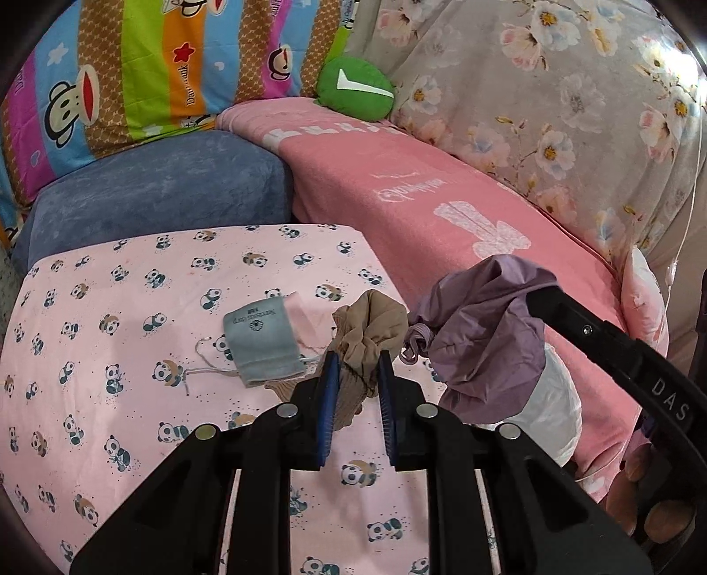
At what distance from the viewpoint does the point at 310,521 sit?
17.3cm

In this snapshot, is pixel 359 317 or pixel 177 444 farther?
pixel 177 444

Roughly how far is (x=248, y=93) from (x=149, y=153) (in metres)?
0.420

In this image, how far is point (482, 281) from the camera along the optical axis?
14.3 cm

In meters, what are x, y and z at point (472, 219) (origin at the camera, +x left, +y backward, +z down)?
(-0.258, -0.572, -0.161)

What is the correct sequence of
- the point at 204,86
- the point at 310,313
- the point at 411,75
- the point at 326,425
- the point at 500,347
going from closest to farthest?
the point at 326,425 < the point at 500,347 < the point at 310,313 < the point at 204,86 < the point at 411,75

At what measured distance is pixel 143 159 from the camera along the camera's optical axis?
508 millimetres

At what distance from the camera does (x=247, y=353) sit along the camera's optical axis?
261 millimetres

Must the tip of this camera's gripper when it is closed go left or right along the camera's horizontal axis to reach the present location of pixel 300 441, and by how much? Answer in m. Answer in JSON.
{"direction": "left", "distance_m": 0.017}

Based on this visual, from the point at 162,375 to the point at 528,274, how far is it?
1.068 feet

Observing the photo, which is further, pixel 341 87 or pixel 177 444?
pixel 341 87

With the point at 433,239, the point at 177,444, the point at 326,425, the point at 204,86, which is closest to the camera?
the point at 326,425

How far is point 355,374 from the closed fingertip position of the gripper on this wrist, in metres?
0.014

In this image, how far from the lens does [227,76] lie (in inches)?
23.63

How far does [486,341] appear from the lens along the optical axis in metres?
0.133

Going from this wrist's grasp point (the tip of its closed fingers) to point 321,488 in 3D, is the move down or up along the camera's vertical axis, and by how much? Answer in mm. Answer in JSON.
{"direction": "down", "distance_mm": 146}

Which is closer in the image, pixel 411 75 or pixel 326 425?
pixel 326 425

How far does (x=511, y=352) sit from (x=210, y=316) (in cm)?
30.1

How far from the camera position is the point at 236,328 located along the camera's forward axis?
0.274m

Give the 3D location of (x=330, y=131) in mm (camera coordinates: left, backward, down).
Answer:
(89, -731, -484)

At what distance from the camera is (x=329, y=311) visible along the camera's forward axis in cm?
34.4

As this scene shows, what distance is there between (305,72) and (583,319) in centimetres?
120.6

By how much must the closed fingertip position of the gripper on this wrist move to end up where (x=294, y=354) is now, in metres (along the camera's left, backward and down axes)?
(0.070, -0.148, 0.034)

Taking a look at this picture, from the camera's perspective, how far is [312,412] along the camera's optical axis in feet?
0.264

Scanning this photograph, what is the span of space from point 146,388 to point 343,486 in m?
0.220

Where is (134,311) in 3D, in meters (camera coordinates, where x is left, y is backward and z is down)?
(0.279, -0.250, 0.026)

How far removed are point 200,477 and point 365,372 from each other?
8.1cm
